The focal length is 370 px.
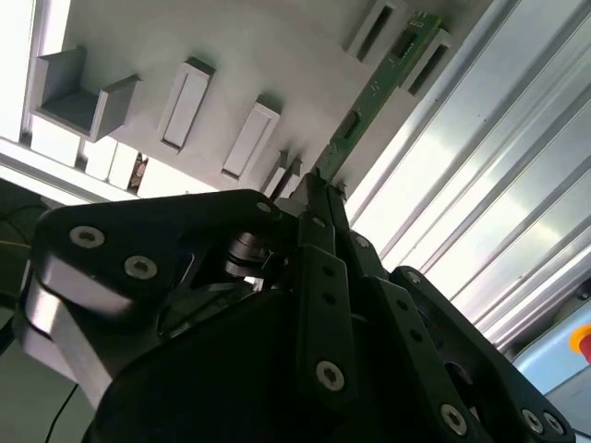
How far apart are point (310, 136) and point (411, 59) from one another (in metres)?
0.10

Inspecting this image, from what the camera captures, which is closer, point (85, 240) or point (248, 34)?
point (85, 240)

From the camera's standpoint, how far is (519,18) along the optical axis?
0.21 meters

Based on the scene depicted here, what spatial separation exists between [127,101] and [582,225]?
340 mm

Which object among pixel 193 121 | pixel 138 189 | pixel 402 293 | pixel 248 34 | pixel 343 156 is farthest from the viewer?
pixel 138 189

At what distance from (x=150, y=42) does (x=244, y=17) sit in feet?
0.19

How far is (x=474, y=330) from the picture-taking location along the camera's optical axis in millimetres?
106

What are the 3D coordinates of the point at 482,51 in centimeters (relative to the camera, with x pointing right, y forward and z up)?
(11.4, 21.9, 10.1)

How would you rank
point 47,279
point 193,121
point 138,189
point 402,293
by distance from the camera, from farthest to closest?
point 138,189, point 193,121, point 402,293, point 47,279

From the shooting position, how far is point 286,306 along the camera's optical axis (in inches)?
3.44

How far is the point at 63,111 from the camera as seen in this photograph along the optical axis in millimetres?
211

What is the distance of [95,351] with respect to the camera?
0.220 feet

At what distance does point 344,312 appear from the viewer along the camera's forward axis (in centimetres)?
8.4

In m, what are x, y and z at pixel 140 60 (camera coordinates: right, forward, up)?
(-0.094, 0.222, 0.097)

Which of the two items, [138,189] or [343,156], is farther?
[138,189]

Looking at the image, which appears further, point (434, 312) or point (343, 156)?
point (343, 156)

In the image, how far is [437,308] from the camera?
0.366 feet

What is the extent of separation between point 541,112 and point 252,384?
0.26 m

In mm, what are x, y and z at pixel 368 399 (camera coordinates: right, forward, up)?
(15, 74, -37)

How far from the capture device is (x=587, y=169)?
0.26 meters

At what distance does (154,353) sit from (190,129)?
0.20m

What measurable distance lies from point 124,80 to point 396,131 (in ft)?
0.57

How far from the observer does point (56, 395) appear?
146.3 centimetres
